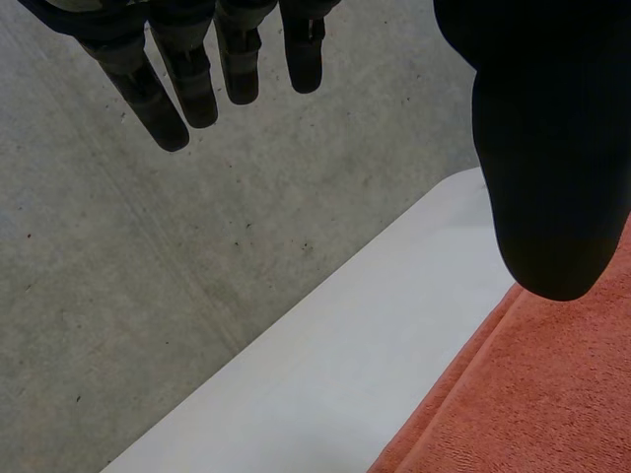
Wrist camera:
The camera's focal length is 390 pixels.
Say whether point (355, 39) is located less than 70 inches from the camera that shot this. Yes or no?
yes
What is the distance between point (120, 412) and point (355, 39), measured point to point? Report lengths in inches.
around 31.1 inches
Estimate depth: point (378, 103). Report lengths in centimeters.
around 82.1 centimeters
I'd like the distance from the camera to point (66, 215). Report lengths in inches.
around 20.5 inches
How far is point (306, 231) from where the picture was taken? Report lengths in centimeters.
around 72.1 centimeters
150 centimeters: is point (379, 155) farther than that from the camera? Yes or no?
no
